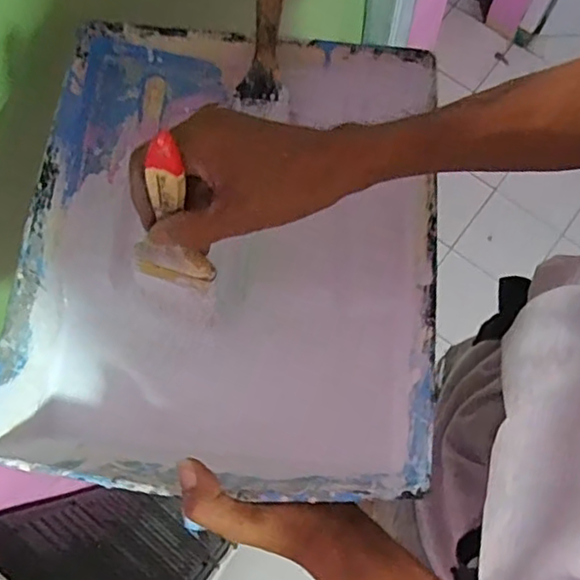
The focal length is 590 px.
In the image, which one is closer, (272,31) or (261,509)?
(261,509)

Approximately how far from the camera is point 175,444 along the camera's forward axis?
443mm

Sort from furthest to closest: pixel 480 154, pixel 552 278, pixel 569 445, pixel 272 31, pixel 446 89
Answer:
pixel 446 89, pixel 272 31, pixel 552 278, pixel 480 154, pixel 569 445

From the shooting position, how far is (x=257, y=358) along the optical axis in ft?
1.49

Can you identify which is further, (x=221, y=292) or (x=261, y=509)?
(x=221, y=292)

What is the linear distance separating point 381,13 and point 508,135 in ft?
2.85

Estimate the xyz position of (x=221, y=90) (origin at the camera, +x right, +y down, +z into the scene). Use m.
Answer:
(-0.059, -0.174, 0.511)

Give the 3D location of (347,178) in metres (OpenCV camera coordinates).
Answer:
(0.033, -0.065, 0.340)

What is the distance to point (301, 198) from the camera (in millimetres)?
339

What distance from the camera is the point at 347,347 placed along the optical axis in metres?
0.45

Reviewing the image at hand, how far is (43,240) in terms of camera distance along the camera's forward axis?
43.8 cm

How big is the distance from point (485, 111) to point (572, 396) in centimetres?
17.1

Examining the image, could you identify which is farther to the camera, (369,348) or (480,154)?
(369,348)

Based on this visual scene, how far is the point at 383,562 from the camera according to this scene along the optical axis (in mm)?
390

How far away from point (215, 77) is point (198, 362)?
0.813 feet

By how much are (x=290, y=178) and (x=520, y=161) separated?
16.0cm

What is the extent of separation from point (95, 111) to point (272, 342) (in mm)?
239

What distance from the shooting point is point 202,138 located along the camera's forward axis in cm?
32.3

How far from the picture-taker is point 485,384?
474 millimetres

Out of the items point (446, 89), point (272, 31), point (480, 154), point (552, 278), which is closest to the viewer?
point (480, 154)

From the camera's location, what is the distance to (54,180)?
1.474 feet

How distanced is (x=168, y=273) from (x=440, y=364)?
602mm

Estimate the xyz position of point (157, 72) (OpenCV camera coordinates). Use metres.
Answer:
(-0.113, -0.186, 0.503)
